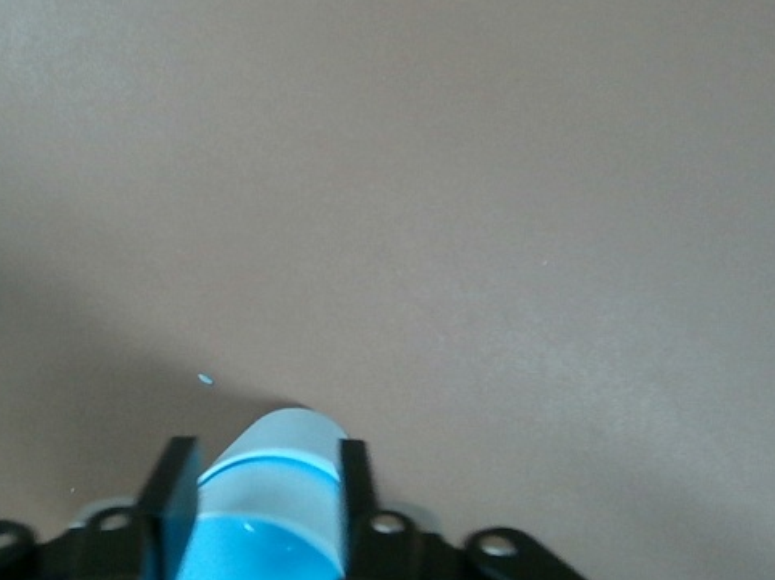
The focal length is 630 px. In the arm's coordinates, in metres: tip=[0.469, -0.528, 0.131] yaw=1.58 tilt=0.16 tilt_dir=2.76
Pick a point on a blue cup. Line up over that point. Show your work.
Blue cup: at (269, 510)
Spot straight below the gripper: (266, 496)
Error right in the picture ≈ 0.001 m
Error up in the picture ≈ 0.001 m
Picture right, in the arm's axes = (cos(yaw), sin(yaw)) = (cos(1.58), sin(1.58)) = (-0.009, 1.000)
Picture up, in the arm's axes = (-sin(yaw), cos(yaw)) = (-1.000, -0.009)
Move = error right × picture right + error up × picture up = 0.001 × (-0.009, 1.000) + 0.001 × (-1.000, -0.009) = (-0.001, 0.001) m
Target = tip + move = (0.469, -0.528) + (-0.001, 0.001) = (0.468, -0.527) m
Distance to move = √((-0.001)² + 0.001²) = 0.001 m
Lined up before the move (within 0.02 m)? 0.001 < 0.02, so yes
